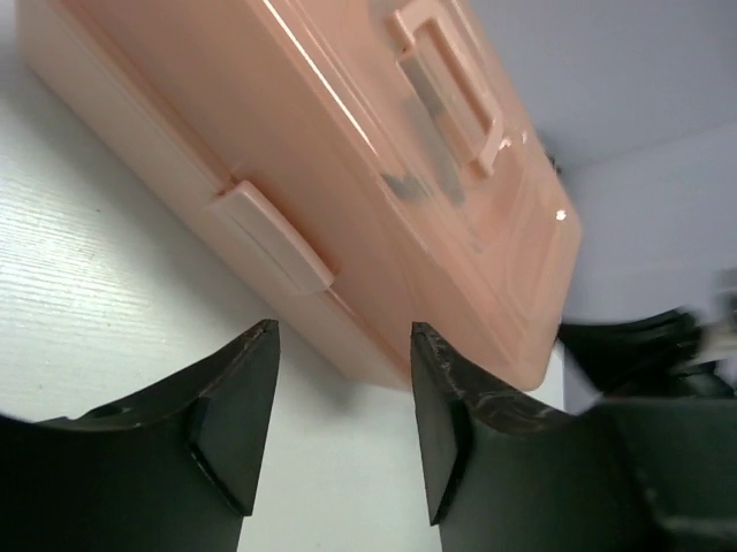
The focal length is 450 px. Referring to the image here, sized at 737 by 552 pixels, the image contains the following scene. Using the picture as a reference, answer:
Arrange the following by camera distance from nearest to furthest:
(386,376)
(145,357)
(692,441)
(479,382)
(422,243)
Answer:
(692,441)
(479,382)
(422,243)
(145,357)
(386,376)

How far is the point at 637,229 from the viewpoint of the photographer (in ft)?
2.802

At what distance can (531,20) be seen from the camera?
62.1 centimetres

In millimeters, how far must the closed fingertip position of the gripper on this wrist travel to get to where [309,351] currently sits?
308

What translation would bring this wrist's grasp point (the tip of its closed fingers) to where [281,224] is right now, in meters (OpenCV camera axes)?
(-0.043, -0.051, 0.132)

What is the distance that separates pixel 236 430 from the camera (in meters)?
0.102

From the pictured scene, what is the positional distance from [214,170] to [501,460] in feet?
0.861

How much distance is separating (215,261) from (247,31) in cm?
22.5

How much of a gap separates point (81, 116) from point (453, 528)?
0.370 meters

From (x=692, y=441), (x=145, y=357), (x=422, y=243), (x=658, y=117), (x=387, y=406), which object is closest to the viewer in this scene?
(x=692, y=441)

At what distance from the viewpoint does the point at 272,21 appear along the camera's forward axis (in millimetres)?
206

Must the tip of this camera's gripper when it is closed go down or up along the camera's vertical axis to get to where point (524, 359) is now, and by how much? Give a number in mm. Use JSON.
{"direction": "down", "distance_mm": 43}

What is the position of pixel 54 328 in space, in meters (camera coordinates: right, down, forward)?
(-0.209, 0.033, 0.307)

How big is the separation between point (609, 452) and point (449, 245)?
258mm

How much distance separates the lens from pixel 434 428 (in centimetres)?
10.1

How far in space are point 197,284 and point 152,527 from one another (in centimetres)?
33.2

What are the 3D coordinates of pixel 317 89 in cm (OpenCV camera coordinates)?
(-2.1, -9.5, 22.3)

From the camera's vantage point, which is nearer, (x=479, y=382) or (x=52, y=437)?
(x=52, y=437)

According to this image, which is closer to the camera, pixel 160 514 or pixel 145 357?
pixel 160 514

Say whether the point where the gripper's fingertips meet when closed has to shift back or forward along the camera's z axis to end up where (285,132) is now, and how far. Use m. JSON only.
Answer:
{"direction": "forward", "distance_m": 0.092}

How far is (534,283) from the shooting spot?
1.175 ft

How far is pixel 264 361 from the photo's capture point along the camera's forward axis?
0.129 meters

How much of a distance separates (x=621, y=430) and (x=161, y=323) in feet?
1.206

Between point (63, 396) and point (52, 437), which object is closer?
point (52, 437)

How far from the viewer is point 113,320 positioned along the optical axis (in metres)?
0.333

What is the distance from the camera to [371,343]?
0.361 meters

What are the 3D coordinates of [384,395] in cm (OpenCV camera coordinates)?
(2.8, 13.0, 51.2)
